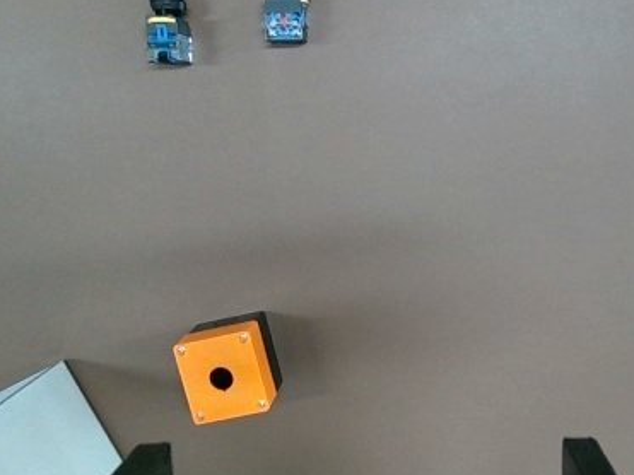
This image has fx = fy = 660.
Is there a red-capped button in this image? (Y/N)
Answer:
N
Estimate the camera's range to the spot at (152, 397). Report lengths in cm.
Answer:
70.3
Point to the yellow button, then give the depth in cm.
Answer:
yellow button not found
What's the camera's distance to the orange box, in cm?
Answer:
62.7
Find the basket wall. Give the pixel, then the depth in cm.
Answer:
not in frame
